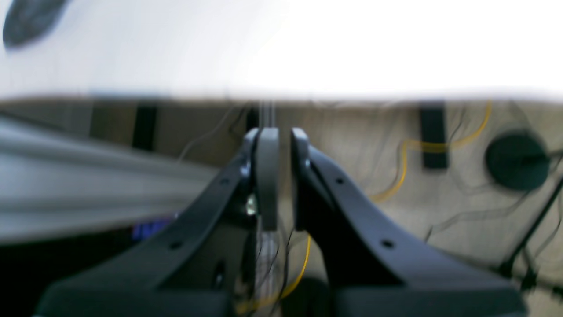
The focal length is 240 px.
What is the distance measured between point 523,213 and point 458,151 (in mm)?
296

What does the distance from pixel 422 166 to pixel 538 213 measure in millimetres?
409

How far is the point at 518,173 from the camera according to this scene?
0.845 metres

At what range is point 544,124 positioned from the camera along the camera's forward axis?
2.787 feet

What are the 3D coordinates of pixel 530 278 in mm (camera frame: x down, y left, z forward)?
(406, -841, 799)

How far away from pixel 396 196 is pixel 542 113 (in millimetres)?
598

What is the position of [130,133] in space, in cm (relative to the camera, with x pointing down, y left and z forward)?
(-11.8, 69.4, 109.6)

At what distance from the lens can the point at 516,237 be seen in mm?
823

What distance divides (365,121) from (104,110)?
46.58 inches

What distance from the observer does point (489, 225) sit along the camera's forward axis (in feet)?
2.755

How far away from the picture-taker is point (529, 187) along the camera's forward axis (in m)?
0.835

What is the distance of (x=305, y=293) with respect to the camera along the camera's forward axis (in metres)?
0.883

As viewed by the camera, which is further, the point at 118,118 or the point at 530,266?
the point at 118,118

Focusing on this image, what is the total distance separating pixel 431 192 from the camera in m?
0.881

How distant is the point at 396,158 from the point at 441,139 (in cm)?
17.7

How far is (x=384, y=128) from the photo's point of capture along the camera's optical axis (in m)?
0.933

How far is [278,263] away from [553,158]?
3.457 feet

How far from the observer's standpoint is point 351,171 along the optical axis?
3.056 ft

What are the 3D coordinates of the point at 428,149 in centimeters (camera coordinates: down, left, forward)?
(-3.7, -54.5, 90.0)
